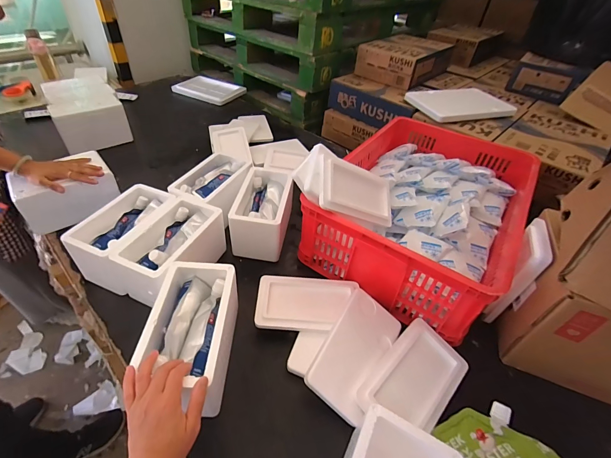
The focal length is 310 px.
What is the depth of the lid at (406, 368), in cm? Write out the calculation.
Opposite edges: (428, 324), (364, 411)
Real span ≈ 19.6 cm
Span in the image = sqrt((428 - 364)^2 + (411 - 324)^2) = 108 px
Depth = focal length * real span / span in the image = 310 * 19.6 / 108 = 56.3 cm
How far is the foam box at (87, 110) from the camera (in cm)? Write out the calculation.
Opposite edges: (76, 78), (99, 150)
Real span ≈ 28.8 cm
Span in the image = sqrt((99 - 76)^2 + (150 - 78)^2) = 76 px
Depth = focal length * real span / span in the image = 310 * 28.8 / 76 = 117.5 cm
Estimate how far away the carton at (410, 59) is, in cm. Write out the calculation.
Opposite edges: (357, 48), (448, 66)
Real span ≈ 41.5 cm
Span in the image = sqrt((448 - 357)^2 + (66 - 48)^2) = 93 px
Depth = focal length * real span / span in the image = 310 * 41.5 / 93 = 138.3 cm
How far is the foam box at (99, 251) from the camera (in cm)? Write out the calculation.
Opposite edges: (142, 184), (94, 283)
Real span ≈ 26.4 cm
Span in the image = sqrt((142 - 94)^2 + (283 - 184)^2) = 110 px
Depth = focal length * real span / span in the image = 310 * 26.4 / 110 = 74.4 cm
